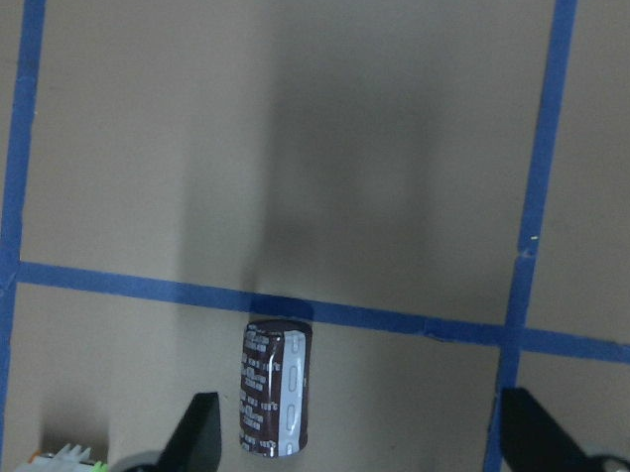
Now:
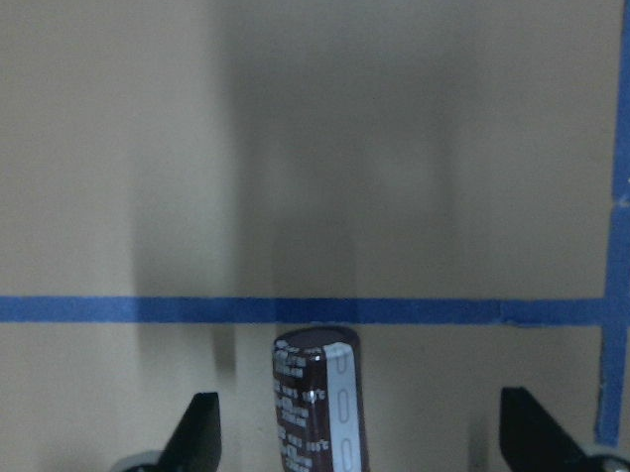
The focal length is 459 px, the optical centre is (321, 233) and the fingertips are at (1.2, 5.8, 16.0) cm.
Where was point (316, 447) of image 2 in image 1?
[268, 407]
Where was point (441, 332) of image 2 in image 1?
[376, 336]
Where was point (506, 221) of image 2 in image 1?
[441, 254]
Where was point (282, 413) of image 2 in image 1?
[245, 380]
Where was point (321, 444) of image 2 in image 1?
[271, 405]
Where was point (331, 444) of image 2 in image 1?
[280, 407]
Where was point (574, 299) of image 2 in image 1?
[482, 324]
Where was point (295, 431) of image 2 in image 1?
[253, 394]
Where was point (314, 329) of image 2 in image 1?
[279, 320]
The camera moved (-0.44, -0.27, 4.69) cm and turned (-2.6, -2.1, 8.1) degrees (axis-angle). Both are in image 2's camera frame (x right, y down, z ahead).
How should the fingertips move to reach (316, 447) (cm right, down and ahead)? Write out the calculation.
In image 1: (268, 407)
Lens distortion: small
Corrected for the turn = (268, 407) rotated by (2.6, 2.1, -8.1) degrees = (309, 388)
Disparity in y = 388 − 447 = -59 px
Pixels from centre = 388 − 233 = 155 px
Depth = (focal length × move down − pixels from centre × move ahead) / disparity = (459 × (-0.27) − 155 × 4.69) / (-59) = (-123.93 − 726.95) / (-59) = -850.88 / (-59) = 14.4 cm
Right of the camera = (x − centre x) × depth / focal length = (316 − 321) × 14.4 / 459 = -0.2 cm
Down from the camera = (y − centre y) × depth / focal length = (447 − 233) × 14.4 / 459 = 6.7 cm
From the fingertips = (right, down, depth) − fingertips = (-0.2, 6.7, 14.4) − (1.2, 5.8, 16.0) = (-1.4, 0.9, -1.6) cm
Between the fingers? yes
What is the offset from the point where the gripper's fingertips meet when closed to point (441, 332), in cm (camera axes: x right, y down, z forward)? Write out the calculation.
In image 1: (376, 336)
Lens distortion: small
Corrected for the turn = (376, 336) rotated by (2.6, 2.1, -8.1) degrees = (405, 305)
Disparity in x = 405 − 441 = -36 px
Pixels from centre = 405 − 321 = 84 px
Depth = (focal length × move right − pixels from centre × move ahead) / disparity = (459 × (-0.44) − 84 × 4.69) / (-36) = (-201.96 − 393.96) / (-36) = -595.92 / (-36) = 16.6 cm
Right of the camera = (x − centre x) × depth / focal length = (441 − 321) × 16.6 / 459 = 4.3 cm
Down from the camera = (y − centre y) × depth / focal length = (332 − 233) × 16.6 / 459 = 3.6 cm
From the fingertips = (right, down, depth) − fingertips = (4.3, 3.6, 16.6) − (1.2, 5.8, 16.0) = (3.1, -2.2, 0.6) cm
Between the fingers? no
